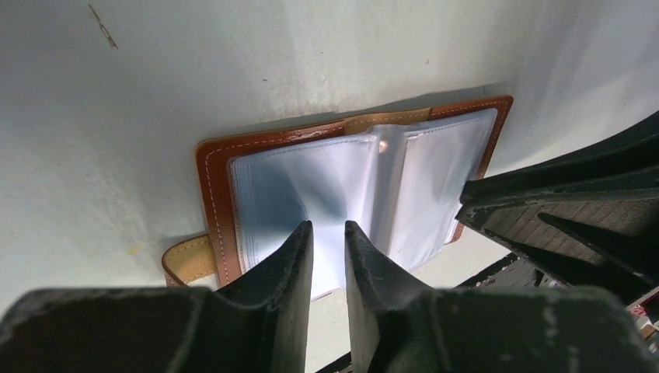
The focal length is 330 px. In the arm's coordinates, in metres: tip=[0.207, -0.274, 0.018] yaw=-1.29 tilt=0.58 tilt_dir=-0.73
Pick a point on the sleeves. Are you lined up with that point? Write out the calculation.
Sleeves: at (312, 179)
Where the gripper would land: (320, 219)
Offset right in the picture ≈ -0.003 m
Offset up in the picture ≈ 0.023 m
Picture right, in the arm's axes = (cos(yaw), sin(yaw)) = (cos(-1.29), sin(-1.29)) = (0.277, -0.961)
Picture up, in the arm's axes = (-sin(yaw), cos(yaw)) = (0.961, 0.277)
Move = offset right * picture right + offset up * picture up = -0.003 * (0.277, -0.961) + 0.023 * (0.961, 0.277) = (0.021, 0.009) m
New position = tip + move = (0.207, -0.274) + (0.021, 0.009) = (0.228, -0.265) m
Distance to move = sqrt(0.021^2 + 0.009^2) = 0.023 m
Lined up (within 0.02 m)? 0.023 >= 0.02, so no
